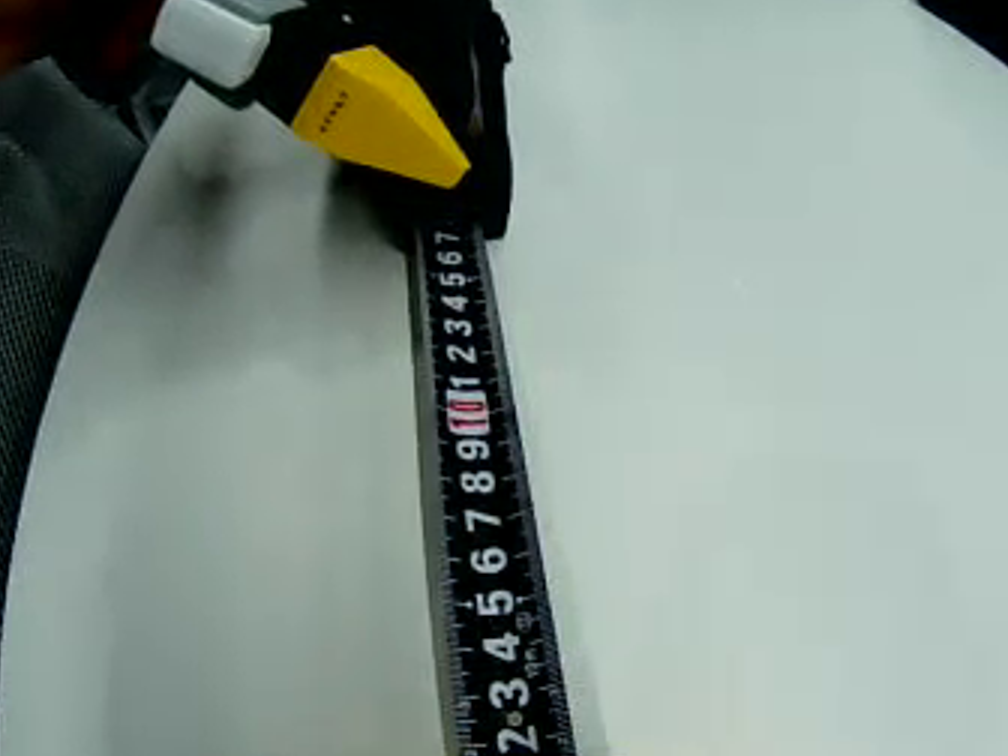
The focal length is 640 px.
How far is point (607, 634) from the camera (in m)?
0.141
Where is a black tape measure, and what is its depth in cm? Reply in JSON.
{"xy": [508, 721], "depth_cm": 11.8}
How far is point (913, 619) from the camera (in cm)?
13.5
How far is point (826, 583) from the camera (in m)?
0.142
